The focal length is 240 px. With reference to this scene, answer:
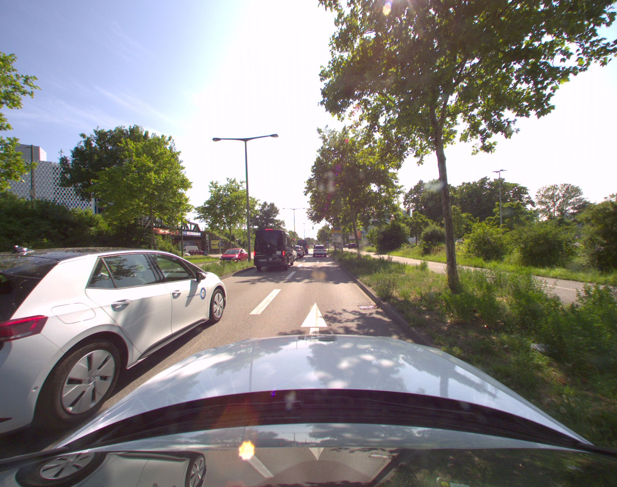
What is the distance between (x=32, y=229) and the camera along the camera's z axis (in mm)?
24578

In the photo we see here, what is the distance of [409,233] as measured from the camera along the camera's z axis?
124 feet

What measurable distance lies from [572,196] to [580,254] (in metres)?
97.1

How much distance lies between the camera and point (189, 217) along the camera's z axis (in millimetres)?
37426

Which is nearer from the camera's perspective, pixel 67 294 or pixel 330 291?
pixel 67 294

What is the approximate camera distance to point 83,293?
90.3 inches

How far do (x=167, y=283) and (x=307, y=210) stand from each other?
154 feet

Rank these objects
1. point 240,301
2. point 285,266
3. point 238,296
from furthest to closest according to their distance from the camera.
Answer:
point 285,266, point 238,296, point 240,301

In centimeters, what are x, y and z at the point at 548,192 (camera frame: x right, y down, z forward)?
(7949, -1665, 7749)

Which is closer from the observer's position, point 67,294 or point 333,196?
point 67,294

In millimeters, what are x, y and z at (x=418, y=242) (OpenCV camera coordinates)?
(11779, -109, 25439)

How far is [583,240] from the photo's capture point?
944 centimetres

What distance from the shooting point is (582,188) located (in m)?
74.0

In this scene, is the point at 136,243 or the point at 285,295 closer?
the point at 285,295

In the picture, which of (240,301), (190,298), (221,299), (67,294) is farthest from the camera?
(240,301)

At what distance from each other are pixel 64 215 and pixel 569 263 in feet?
142

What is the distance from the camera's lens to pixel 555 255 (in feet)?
36.1

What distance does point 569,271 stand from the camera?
938 centimetres

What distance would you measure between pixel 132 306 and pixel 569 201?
110421 millimetres

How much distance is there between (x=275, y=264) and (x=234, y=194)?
26.3 m

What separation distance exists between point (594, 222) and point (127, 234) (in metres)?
40.4

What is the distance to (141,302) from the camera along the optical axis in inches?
114

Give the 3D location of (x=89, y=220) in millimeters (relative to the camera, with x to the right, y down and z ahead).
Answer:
(-28538, -2988, 31960)
